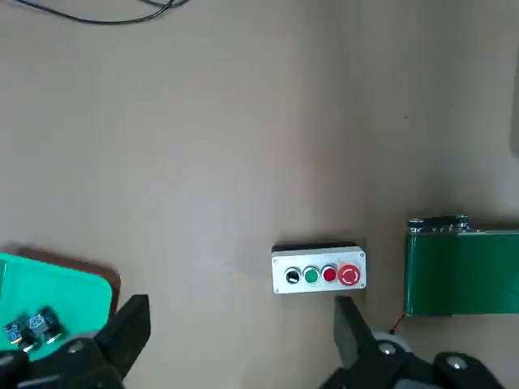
I need to line up with the control box at [325, 269]. How far sideways? Compared with the fingertips, the control box at [325, 269] sits off to the side by 11.7 cm right.
How far ahead of your fingertips is the control box at [325, 269], counting only the way the gripper faces? The control box at [325, 269] lies ahead of the gripper tips, along the gripper axis, by 39.5 cm.
